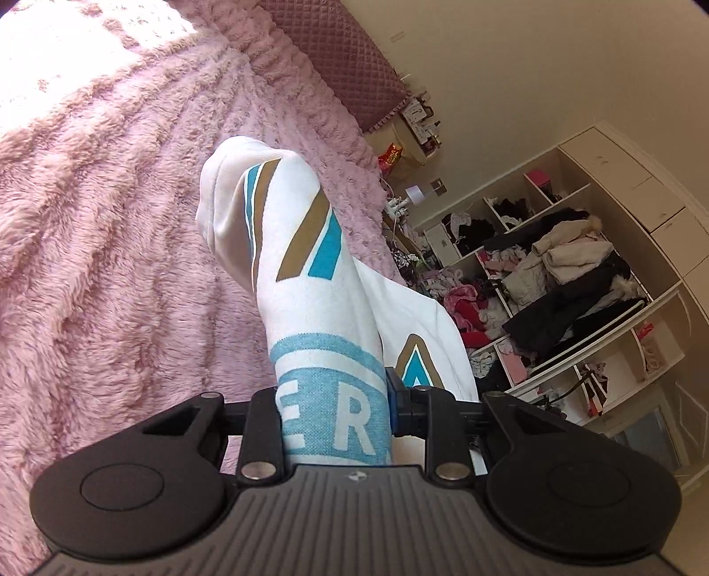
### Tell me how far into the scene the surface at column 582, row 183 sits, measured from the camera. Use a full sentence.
The surface at column 582, row 183 is at a depth of 2.36 m.

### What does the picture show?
A black gripper holds up a white printed cloth beside a fluffy pink bed, with open shelves full of clothes in the background.

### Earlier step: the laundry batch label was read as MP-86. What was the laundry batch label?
The laundry batch label was MP-86.

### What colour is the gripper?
The gripper is black.

